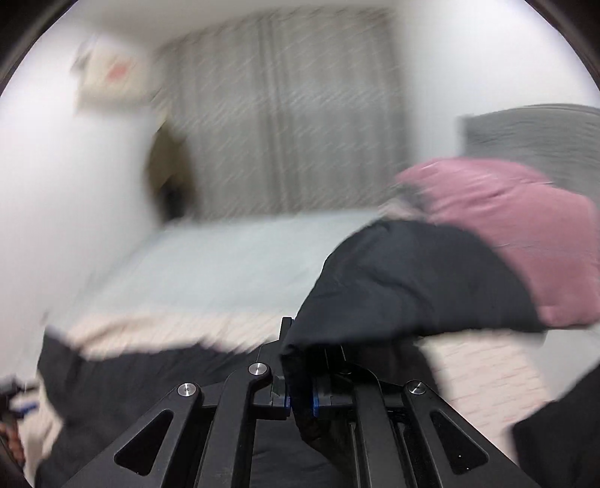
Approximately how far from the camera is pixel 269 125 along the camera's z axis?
2.004 m

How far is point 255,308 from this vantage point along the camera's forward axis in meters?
0.554

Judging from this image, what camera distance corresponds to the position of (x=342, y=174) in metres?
2.230

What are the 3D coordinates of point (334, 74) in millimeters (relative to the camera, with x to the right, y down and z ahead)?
(362, -1952, 1782)

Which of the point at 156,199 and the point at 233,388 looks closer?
the point at 233,388

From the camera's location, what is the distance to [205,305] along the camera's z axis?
58.6cm

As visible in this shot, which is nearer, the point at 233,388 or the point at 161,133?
the point at 233,388

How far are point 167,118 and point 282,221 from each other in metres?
2.084

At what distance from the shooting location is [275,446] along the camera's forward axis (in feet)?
0.652

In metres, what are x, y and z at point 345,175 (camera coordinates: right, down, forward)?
(0.476, -0.896, 2.233)

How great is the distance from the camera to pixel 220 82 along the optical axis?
1787mm

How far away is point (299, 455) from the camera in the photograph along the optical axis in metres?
0.184

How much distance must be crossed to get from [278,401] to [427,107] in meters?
2.408

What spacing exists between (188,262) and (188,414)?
0.925m

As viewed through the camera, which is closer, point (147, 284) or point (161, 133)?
point (147, 284)

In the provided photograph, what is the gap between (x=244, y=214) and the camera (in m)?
2.375

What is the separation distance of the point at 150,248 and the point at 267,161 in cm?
150.7
